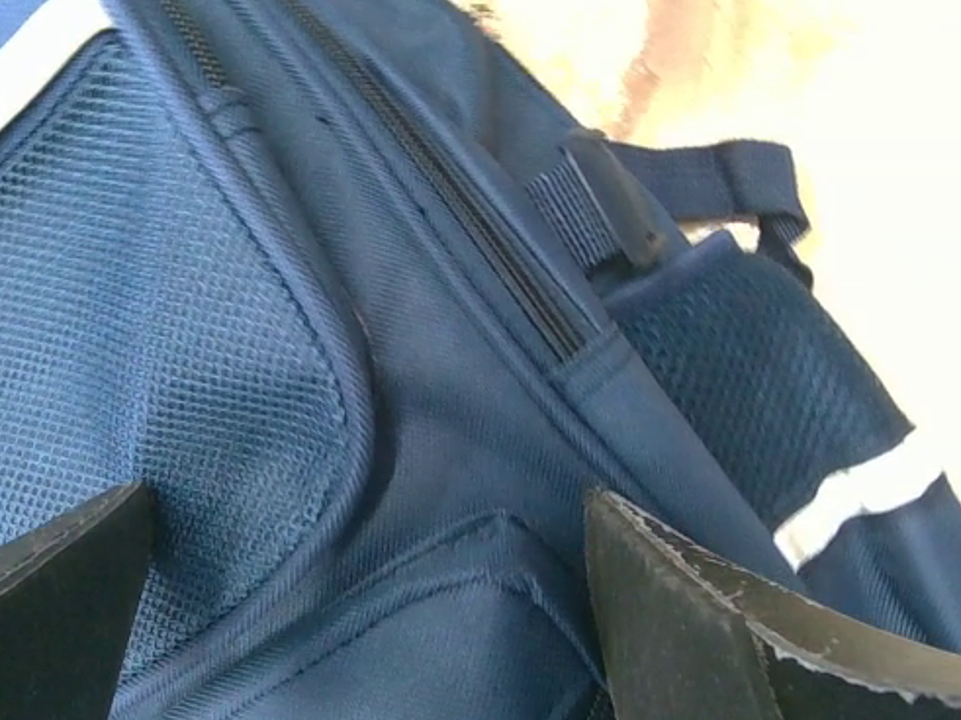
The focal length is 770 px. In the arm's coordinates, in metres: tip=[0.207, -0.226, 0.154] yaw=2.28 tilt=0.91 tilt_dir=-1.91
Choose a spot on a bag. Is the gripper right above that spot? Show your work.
Bag: pixel (159, 194)
Where the gripper would land: (367, 503)
Gap right in the picture ≈ -0.027 m
Gap up in the picture ≈ 0.058 m
Picture right, in the arm's axes = (cos(yaw), sin(yaw)) = (cos(2.28), sin(2.28)) = (-0.651, 0.759)
Picture up, in the arm's axes = (-sin(yaw), cos(yaw)) = (-0.759, -0.651)
Move = gap right · picture right + gap up · picture up = -0.027 · (-0.651, 0.759) + 0.058 · (-0.759, -0.651) = (-0.026, -0.058) m
New position = tip + move = (0.207, -0.226) + (-0.026, -0.058) = (0.181, -0.284) m
Distance to move = √((-0.026)² + (-0.058)²) = 0.064 m
Lined up (within 0.02 m)? 0.064 ≥ 0.02, so no
